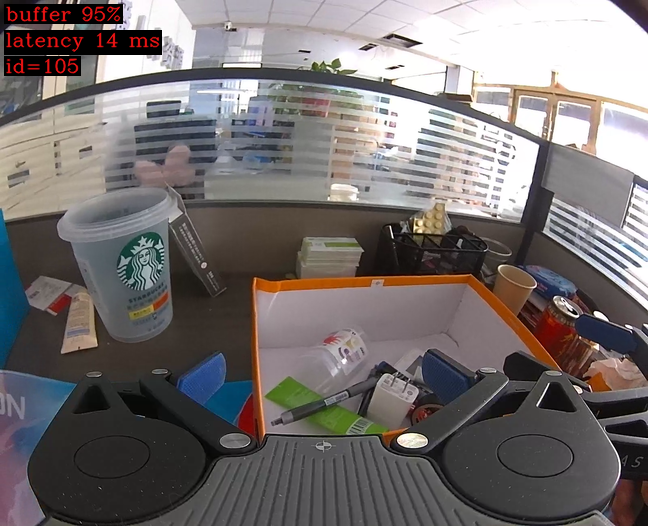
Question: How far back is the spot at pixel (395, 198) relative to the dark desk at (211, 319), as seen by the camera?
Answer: My estimate is 11.7 cm.

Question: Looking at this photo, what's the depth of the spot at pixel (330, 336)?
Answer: Somewhere near 33.1 cm.

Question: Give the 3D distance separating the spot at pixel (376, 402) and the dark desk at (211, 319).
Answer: Looks like 25.5 cm.

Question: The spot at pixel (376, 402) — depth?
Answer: Looks like 27.2 cm.

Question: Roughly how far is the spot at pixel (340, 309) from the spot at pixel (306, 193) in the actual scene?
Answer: Roughly 22.4 cm.

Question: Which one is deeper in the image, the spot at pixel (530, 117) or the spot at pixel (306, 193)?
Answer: The spot at pixel (530, 117), I'd say.

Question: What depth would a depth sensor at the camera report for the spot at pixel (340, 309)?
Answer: Close to 35.4 cm.

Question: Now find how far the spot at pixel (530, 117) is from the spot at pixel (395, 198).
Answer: The distance is about 458.3 cm.

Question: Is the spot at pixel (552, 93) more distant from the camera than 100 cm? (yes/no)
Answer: yes

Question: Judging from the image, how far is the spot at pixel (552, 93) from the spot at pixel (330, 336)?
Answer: Around 482.5 cm.

